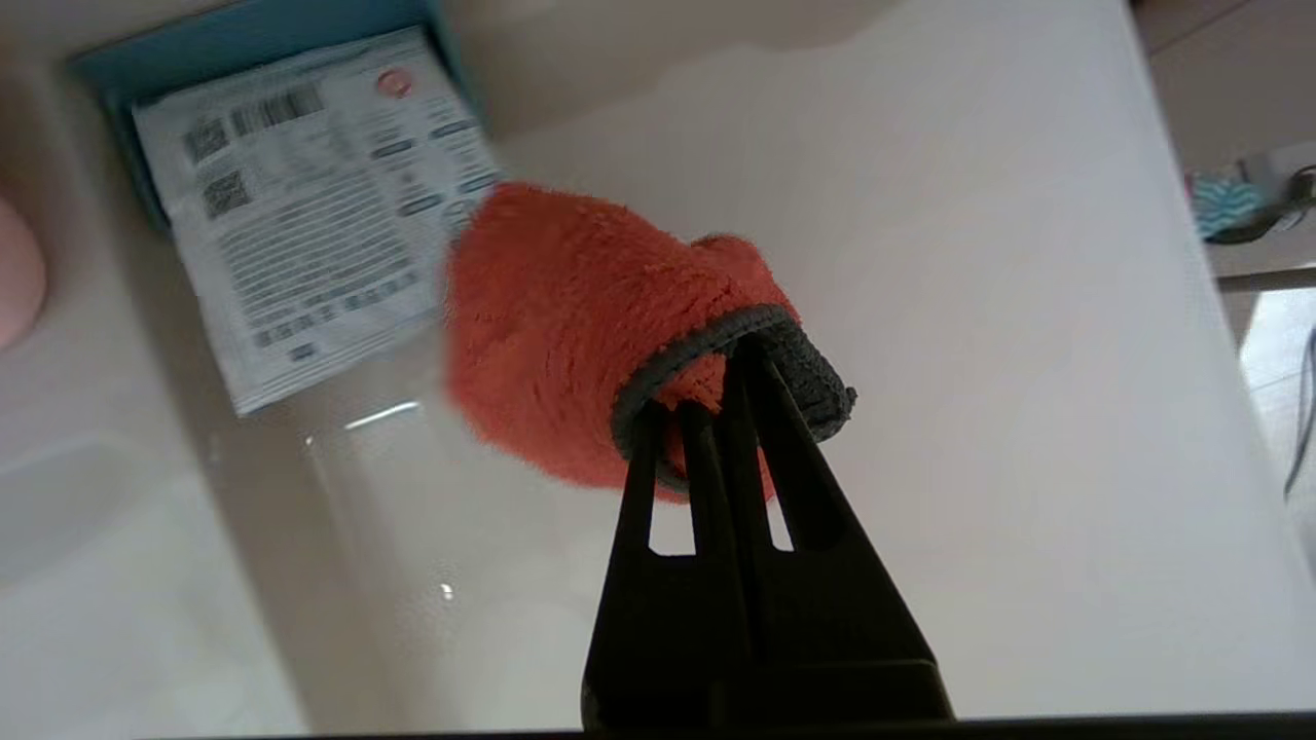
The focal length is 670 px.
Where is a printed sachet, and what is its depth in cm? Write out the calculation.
Location: (308, 194)
Edge pixels: (184, 262), (490, 153)
Span in pixels = √((490 - 184)² + (262 - 153)²) = 325 px
Actual span ≈ 10.9 cm
Distance from the camera = focal length · actual span / span in pixels = 670 · 10.9 / 325 = 22.5 cm
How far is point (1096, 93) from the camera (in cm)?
26.4
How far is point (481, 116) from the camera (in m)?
0.264
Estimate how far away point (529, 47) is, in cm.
26.3
